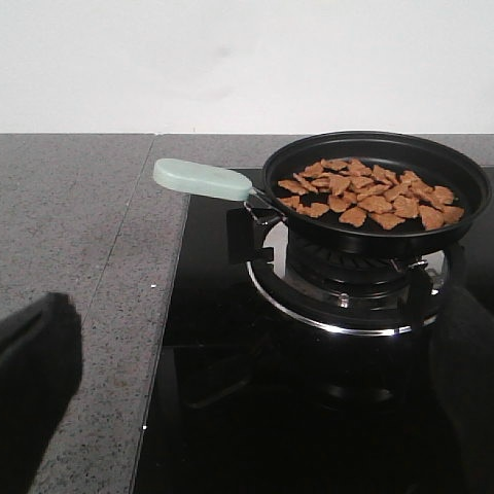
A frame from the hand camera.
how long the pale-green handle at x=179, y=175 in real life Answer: Around 64mm.
